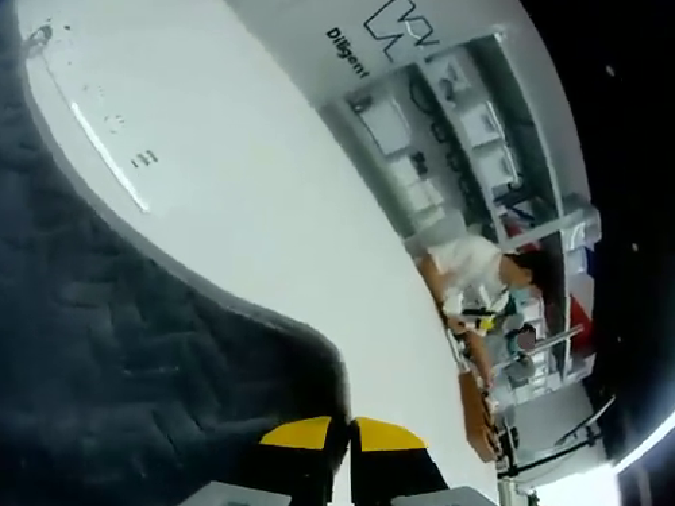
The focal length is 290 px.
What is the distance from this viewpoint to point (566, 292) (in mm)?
2138

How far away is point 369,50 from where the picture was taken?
1.886 m

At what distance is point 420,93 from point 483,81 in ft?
1.881

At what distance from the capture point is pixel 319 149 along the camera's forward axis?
539 mm

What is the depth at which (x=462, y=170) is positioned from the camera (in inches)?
92.06

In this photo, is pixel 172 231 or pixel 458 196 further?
pixel 458 196

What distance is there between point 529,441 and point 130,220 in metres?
6.003

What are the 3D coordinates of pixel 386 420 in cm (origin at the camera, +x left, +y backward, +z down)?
(-6.2, -30.4, 20.5)

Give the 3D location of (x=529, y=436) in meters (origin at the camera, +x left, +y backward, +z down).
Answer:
(-3.625, -3.546, 3.251)

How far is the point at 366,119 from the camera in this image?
1.898m

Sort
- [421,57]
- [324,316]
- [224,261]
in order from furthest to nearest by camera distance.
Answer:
[421,57] > [324,316] > [224,261]

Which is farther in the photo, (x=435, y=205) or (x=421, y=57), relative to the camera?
(x=435, y=205)

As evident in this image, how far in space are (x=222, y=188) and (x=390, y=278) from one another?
1.343 feet

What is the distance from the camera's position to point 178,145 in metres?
0.207

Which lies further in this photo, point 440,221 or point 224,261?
point 440,221

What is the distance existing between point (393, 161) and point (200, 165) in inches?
79.14

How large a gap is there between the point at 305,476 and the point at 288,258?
23.3 cm

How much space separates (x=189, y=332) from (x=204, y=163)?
0.159 m

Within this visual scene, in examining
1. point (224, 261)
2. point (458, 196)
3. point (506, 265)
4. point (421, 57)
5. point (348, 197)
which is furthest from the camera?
point (458, 196)

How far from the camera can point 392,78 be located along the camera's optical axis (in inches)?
78.26

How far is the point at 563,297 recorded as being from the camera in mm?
2234

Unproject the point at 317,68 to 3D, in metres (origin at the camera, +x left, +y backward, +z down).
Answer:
(0.156, -2.013, -1.556)

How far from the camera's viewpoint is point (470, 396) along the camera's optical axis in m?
0.769
